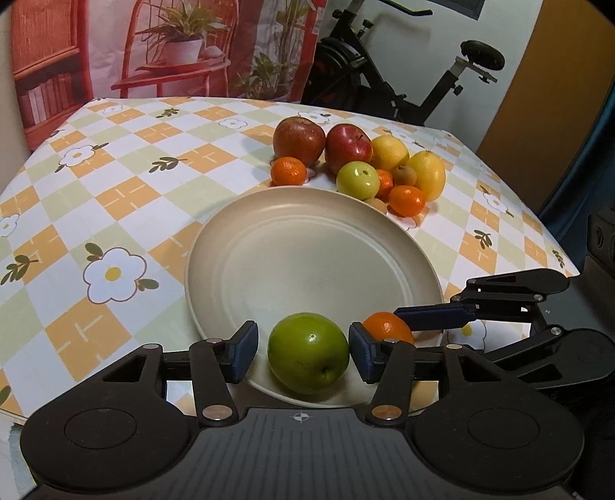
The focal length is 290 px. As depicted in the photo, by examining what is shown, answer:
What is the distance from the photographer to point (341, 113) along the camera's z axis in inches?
20.27

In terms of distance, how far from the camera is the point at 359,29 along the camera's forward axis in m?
1.010

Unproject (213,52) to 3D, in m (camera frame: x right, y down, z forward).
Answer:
(-0.293, -0.694, 0.746)

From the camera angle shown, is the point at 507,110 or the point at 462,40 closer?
the point at 507,110

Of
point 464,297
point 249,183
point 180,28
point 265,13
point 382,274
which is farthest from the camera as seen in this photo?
point 265,13

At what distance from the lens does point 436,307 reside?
178 millimetres

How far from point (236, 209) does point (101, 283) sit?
4.94 inches

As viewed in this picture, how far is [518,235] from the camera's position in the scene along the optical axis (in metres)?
0.358

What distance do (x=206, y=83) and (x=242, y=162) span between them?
29.47 inches

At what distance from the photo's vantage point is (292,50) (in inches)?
39.40

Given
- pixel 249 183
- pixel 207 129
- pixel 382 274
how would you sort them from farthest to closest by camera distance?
pixel 207 129, pixel 249 183, pixel 382 274

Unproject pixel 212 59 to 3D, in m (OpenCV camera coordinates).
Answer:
(-0.299, -0.676, 0.763)

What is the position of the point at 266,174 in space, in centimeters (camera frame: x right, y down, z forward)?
(-3.9, -9.6, 31.3)

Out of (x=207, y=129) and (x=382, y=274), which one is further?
(x=207, y=129)

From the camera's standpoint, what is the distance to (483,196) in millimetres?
412

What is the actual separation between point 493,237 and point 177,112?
0.513 meters

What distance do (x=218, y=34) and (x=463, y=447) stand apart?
1.068 metres

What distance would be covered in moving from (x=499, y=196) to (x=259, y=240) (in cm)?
46.5

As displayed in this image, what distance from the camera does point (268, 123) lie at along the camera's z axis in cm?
41.0

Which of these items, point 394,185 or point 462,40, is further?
point 462,40

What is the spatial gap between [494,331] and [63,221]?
43.5cm

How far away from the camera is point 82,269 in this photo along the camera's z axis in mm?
184

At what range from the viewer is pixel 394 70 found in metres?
1.238
